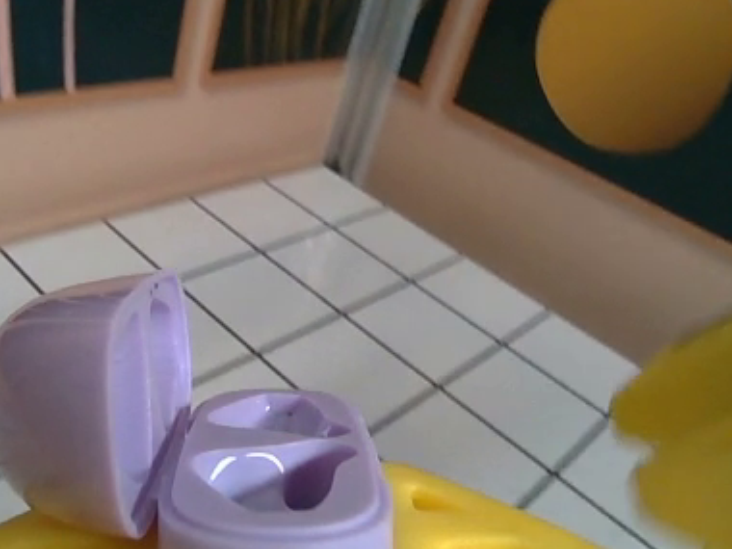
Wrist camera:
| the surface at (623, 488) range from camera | 22 inches |
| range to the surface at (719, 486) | 7 inches |
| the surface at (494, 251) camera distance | 33 inches |
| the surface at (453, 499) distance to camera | 3 inches |
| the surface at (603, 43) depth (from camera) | 28 inches |
